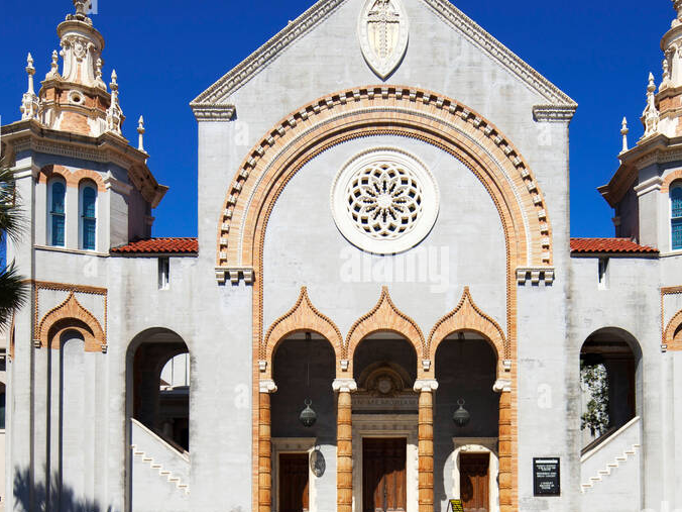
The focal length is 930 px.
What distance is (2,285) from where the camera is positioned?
22.1m

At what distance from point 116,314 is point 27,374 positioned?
3.00 metres

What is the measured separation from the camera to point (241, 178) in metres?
28.5

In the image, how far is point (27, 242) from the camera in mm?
27390

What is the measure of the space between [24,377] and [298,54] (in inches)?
496

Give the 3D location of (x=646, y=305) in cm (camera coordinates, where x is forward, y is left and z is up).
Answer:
(2731, -914, -147)

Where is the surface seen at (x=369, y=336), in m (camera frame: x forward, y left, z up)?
(29.72, -0.93, -2.60)

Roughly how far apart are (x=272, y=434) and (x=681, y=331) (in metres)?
12.9

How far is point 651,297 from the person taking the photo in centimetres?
2734

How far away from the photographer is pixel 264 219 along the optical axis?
28362 millimetres

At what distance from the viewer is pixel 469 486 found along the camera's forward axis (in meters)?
29.0

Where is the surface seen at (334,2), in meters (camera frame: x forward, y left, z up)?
(29.47, 0.17, 7.85)

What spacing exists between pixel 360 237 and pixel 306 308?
2711 millimetres

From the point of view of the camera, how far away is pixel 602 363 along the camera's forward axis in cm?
3329

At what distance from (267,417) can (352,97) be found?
1010cm

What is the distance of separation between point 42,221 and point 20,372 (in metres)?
4.42

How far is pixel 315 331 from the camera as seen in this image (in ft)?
91.4

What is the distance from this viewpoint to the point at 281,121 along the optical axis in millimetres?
28848
